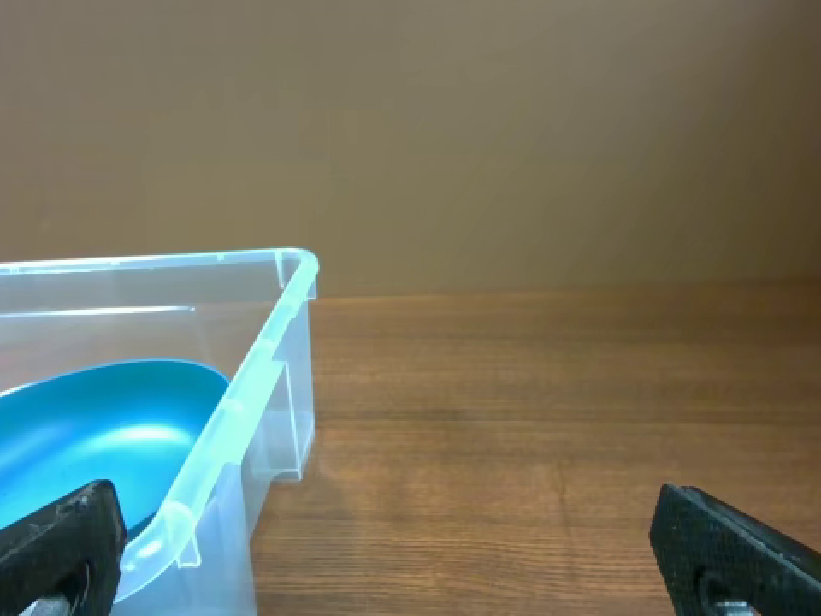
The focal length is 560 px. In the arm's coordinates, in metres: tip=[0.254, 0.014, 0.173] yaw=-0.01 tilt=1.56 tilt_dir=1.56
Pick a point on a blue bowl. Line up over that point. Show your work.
Blue bowl: at (23, 462)
Spot straight below the gripper: below the image
Error right in the image ≈ -0.254 m
Error up in the image ≈ 0.203 m
Image right, in the arm's axes = (cos(yaw), sin(yaw)) = (cos(-0.01), sin(-0.01)) = (1.000, -0.010)
Image up, in the arm's axes = (-sin(yaw), cos(yaw)) = (0.010, 1.000)
Move = error right · image right + error up · image up = -0.254 · (1.000, -0.010) + 0.203 · (0.010, 1.000) = (-0.252, 0.206) m
Target = tip + move = (0.254, 0.014) + (-0.252, 0.206) = (0.002, 0.220) m
Distance to move = √((-0.252)² + 0.206²) = 0.325 m
Lined up to begin with (within 0.02 m)? 0.325 ≥ 0.02, so no
